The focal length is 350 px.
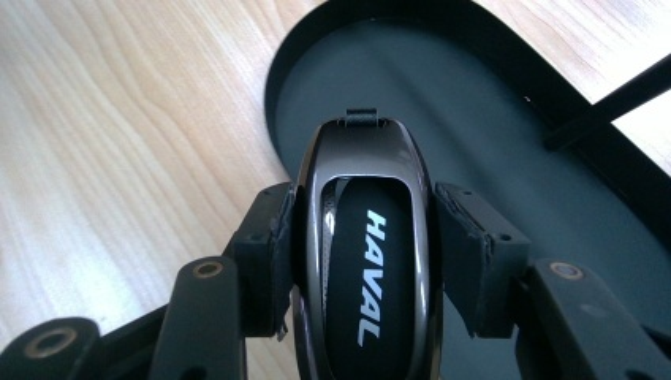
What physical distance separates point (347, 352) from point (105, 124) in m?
0.223

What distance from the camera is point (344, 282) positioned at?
8.4 cm

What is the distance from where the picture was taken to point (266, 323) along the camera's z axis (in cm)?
7.3

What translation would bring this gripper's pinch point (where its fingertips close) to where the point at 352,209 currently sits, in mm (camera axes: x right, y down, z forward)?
(-4, -1, -24)

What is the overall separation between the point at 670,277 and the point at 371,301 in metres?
0.208

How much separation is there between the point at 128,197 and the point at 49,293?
0.225ft

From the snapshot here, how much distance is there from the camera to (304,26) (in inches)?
8.57

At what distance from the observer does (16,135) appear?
222 mm

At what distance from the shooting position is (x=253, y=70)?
229 millimetres

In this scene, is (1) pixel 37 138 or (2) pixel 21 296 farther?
(1) pixel 37 138

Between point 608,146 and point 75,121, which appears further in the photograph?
point 75,121

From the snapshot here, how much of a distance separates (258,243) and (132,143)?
0.628 feet

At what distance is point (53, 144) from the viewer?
0.720 feet

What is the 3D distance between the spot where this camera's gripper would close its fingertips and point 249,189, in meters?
0.115

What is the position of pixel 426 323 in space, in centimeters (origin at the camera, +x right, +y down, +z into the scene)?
(2.2, 3.2, 8.1)

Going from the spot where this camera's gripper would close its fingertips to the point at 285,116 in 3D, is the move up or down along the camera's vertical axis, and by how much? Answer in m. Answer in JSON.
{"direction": "up", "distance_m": 0.053}

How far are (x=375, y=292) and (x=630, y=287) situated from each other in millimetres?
189

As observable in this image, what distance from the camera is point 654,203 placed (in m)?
0.189

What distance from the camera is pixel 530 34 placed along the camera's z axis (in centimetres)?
22.9

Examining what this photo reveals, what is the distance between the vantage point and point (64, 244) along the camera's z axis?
0.668 feet

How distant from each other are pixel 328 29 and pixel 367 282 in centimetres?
19.7

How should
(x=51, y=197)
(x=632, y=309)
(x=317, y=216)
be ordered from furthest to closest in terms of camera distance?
(x=51, y=197) > (x=632, y=309) > (x=317, y=216)

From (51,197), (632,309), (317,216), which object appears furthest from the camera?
(51,197)

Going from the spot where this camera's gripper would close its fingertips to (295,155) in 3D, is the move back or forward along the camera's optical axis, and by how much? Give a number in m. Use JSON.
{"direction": "forward", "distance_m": 0.101}

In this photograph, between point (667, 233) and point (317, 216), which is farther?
point (667, 233)

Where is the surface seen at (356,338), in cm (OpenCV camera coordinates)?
(0.5, 3.5, 8.1)

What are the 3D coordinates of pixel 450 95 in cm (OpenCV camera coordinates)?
(7.4, -6.0, 22.0)
